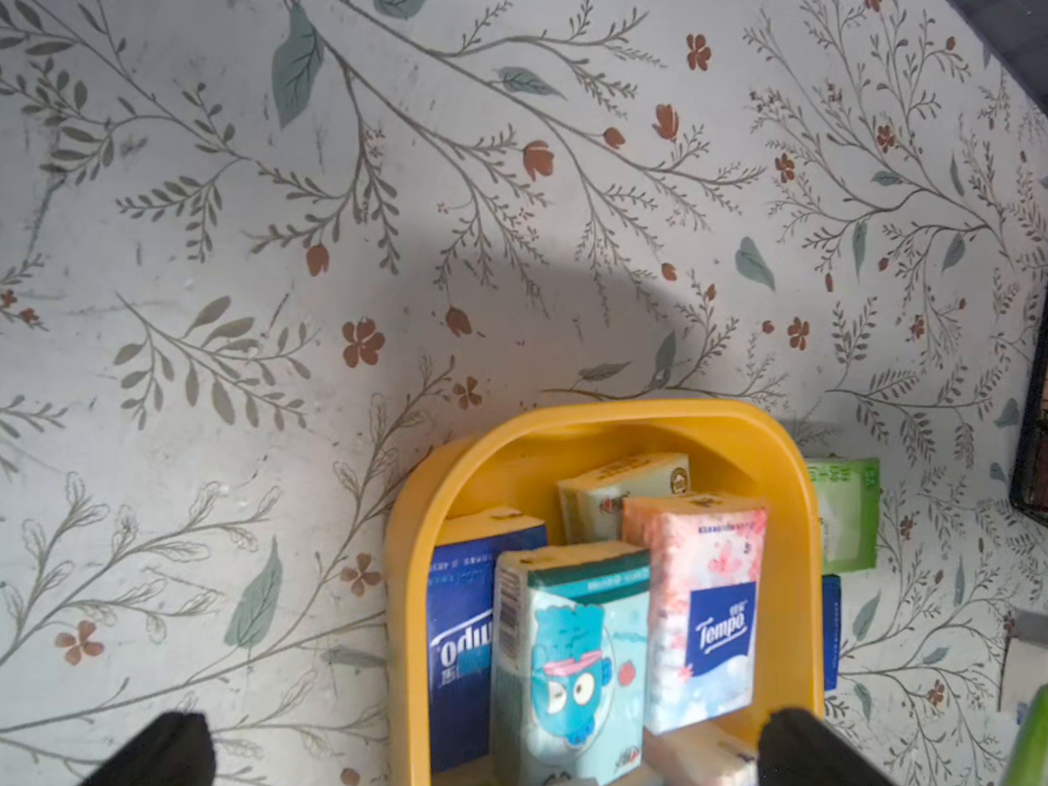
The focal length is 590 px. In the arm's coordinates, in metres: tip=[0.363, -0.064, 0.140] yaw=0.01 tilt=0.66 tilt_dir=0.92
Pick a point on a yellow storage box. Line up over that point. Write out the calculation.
Yellow storage box: at (589, 443)
Going straight down, the gripper lands at: (326, 576)
Gap right in the image: about 0.103 m
Gap up in the image: about 0.042 m
Image right, in the arm's axes = (cos(yaw), sin(yaw)) = (cos(0.01), sin(0.01)) = (1.000, 0.010)
Image up, in the arm's axes = (-sin(yaw), cos(yaw)) = (-0.010, 1.000)
Move = gap right * image right + gap up * image up = 0.103 * (1.000, 0.010) + 0.042 * (-0.010, 1.000) = (0.103, 0.043) m
New position = tip + move = (0.363, -0.064) + (0.103, 0.043) = (0.466, -0.021) m
Distance to move = sqrt(0.103^2 + 0.043^2) = 0.112 m
Lined up before moving (within 0.02 m)? 0.112 >= 0.02, so no
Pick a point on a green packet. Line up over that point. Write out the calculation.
Green packet: at (844, 480)
Going straight down, the gripper lands at: (326, 576)
Gap right in the image: about 0.237 m
Gap up in the image: about 0.025 m
Image right, in the arm's axes = (cos(yaw), sin(yaw)) = (cos(0.01), sin(0.01)) = (1.000, 0.010)
Image up, in the arm's axes = (-sin(yaw), cos(yaw)) = (-0.010, 1.000)
Move = gap right * image right + gap up * image up = 0.237 * (1.000, 0.010) + 0.025 * (-0.010, 1.000) = (0.237, 0.027) m
New position = tip + move = (0.363, -0.064) + (0.237, 0.027) = (0.600, -0.037) m
Distance to move = sqrt(0.237^2 + 0.027^2) = 0.239 m
Lined up before moving (within 0.02 m)? 0.239 >= 0.02, so no
